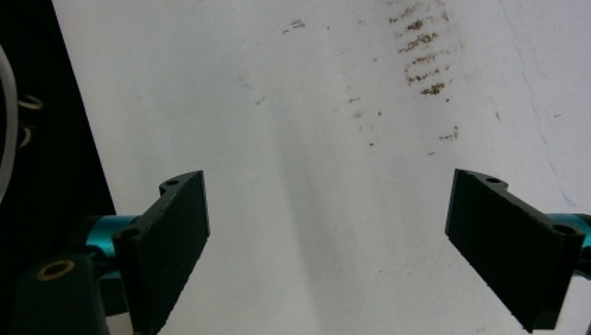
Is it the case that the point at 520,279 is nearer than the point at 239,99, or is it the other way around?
the point at 520,279

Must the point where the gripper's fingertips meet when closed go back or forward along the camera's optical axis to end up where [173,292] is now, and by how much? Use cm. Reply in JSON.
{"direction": "back", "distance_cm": 3.6}

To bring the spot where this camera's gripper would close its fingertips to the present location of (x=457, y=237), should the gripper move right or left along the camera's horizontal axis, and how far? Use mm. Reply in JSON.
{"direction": "right", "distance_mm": 43}

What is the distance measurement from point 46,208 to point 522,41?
0.448m

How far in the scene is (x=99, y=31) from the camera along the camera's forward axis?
217 mm

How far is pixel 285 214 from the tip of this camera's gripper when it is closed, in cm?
10.5

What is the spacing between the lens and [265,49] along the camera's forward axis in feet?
0.695

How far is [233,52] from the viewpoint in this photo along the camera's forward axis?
8.38 inches

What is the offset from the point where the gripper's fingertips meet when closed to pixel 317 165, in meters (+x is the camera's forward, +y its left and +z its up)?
(0.099, -0.006, 0.008)

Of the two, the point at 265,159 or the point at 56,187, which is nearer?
the point at 265,159

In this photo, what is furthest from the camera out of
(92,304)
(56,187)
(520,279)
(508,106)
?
(56,187)

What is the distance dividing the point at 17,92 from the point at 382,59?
1.213 feet

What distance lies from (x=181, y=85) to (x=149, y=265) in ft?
0.574

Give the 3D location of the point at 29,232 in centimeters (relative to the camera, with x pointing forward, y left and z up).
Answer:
(31.3, 27.6, -6.8)

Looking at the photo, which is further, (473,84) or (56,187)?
(56,187)

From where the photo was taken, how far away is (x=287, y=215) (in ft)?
0.696

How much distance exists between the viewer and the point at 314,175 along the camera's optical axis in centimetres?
21.1

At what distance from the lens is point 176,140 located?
215 millimetres

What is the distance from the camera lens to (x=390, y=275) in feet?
0.687

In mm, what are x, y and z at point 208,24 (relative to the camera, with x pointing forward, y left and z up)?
(213, 61, 101)

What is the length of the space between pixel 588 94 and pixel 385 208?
0.510ft

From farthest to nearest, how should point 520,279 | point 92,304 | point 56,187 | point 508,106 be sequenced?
point 56,187 > point 508,106 > point 520,279 > point 92,304

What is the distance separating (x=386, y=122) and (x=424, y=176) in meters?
0.045

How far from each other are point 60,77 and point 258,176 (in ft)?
0.845

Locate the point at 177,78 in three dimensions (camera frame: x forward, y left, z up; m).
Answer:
(0.215, 0.083, 0.063)

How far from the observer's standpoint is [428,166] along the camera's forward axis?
0.208 meters

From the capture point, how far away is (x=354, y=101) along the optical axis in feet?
0.686
